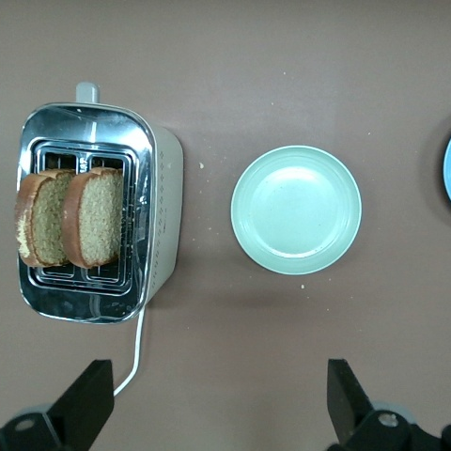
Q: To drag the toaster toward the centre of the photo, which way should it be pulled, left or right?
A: right
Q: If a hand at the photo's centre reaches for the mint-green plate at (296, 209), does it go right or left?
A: right
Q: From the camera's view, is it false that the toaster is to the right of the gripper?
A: yes
